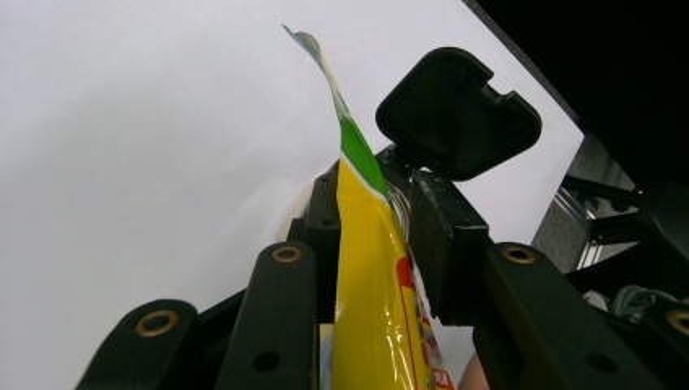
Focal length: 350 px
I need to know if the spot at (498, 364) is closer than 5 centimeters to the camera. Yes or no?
no
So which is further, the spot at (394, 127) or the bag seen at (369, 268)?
The spot at (394, 127) lies farther out.
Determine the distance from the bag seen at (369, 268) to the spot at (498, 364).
About 3.5 centimeters, straight-line.
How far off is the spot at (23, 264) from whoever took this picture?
Looks like 21.0 centimeters.
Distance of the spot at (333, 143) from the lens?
It's about 30.9 centimeters away.
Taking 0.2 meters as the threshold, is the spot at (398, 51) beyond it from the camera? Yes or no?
yes
